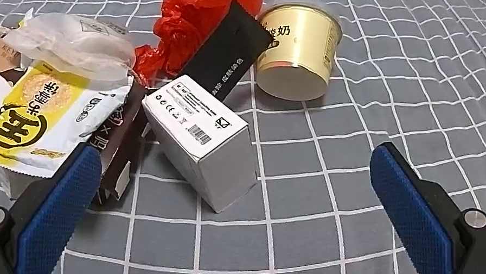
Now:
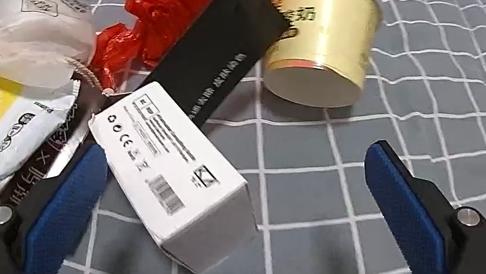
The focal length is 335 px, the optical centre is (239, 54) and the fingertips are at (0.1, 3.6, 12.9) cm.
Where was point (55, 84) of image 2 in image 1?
[116, 78]
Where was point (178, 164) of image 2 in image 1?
[205, 117]
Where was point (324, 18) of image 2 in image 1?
[297, 32]
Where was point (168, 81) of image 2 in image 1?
[194, 75]
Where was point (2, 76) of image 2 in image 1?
[75, 74]
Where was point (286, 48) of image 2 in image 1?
[271, 54]
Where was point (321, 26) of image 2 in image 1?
[295, 38]
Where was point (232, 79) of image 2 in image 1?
[235, 76]
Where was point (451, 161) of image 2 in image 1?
[405, 136]
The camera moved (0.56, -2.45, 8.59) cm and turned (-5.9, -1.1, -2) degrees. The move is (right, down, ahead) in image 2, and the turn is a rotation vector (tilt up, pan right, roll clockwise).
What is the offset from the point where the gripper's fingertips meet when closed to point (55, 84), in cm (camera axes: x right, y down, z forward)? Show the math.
Same point in image 1: (116, 78)
Lens distortion: too large to triangulate
Estimated depth ~ 14.6 cm
Right of the camera ~ -9.0 cm
Down from the camera ~ 1.4 cm
Offset = (right, down, depth) - fingertips = (-9.0, 1.4, 14.6) - (0.1, 3.6, 12.9) = (-9.1, -2.2, 1.7) cm
Between the fingers? no
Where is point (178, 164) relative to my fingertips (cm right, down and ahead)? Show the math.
Same point in image 1: (205, 117)
Lens distortion: small
Corrected for the turn = (205, 117) rotated by (5.9, 1.1, 2) degrees = (210, 81)
Parallax in y = 81 - 164 = -83 px
Pixels from centre = 81 - 54 = 27 px
Depth = (focal length * move down - pixels from centre * move ahead) / parallax = (335 * (-2.45) - 27 * 8.59) / (-83) = (-820.75 - 231.93) / (-83) = -1052.68 / (-83) = 12.7 cm
Right of the camera ~ -2.4 cm
Down from the camera ~ 4.4 cm
Offset = (right, down, depth) - fingertips = (-2.4, 4.4, 12.7) - (0.1, 3.6, 12.9) = (-2.5, 0.8, -0.2) cm
Between the fingers? maybe
